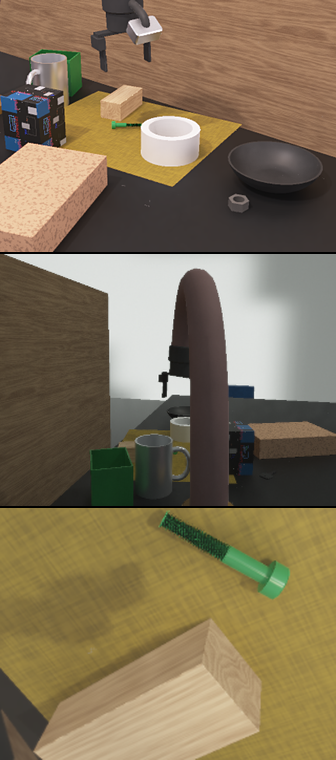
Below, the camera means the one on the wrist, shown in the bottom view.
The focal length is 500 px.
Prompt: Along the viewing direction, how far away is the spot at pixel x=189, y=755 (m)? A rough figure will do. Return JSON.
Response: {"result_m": 0.23}

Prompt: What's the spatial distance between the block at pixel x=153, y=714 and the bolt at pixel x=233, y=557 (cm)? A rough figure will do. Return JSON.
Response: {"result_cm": 8}

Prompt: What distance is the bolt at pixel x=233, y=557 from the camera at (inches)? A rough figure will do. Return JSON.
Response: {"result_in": 8}

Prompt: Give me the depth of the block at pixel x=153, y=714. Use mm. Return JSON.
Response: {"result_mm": 224}

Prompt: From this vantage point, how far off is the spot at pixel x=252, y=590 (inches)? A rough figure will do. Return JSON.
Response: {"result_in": 9}

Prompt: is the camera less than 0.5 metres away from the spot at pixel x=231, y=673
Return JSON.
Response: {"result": true}

